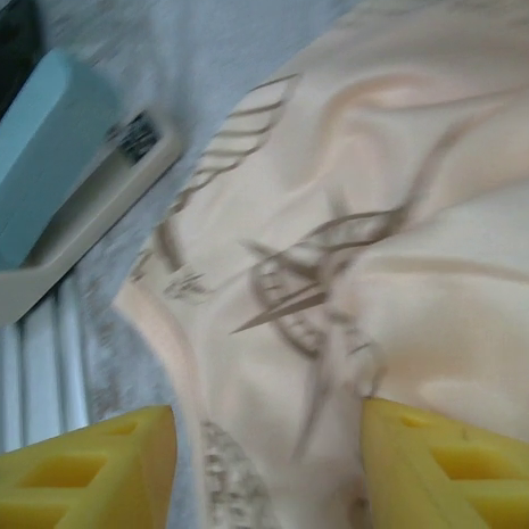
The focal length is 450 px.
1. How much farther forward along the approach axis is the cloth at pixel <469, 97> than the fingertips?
0.074 m forward.
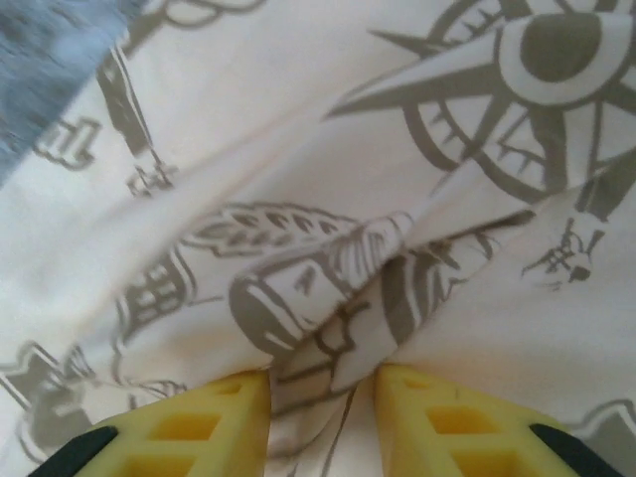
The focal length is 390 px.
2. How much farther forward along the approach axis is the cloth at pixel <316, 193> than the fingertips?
0.021 m forward.
